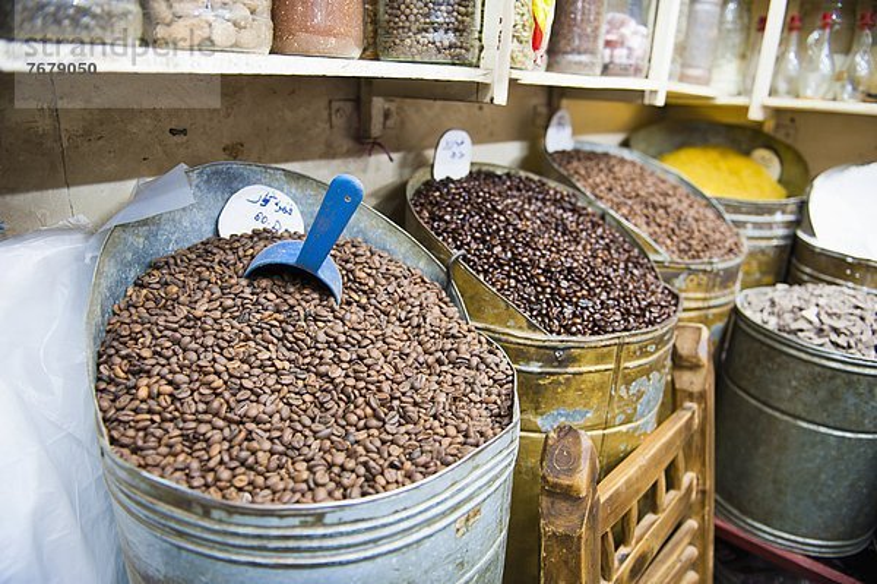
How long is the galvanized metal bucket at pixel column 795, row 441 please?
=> I'd say 43.7 centimeters.
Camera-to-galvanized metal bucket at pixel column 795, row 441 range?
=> The depth is 129.3 centimeters.
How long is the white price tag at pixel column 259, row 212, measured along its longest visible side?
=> That's around 9.4 centimeters.
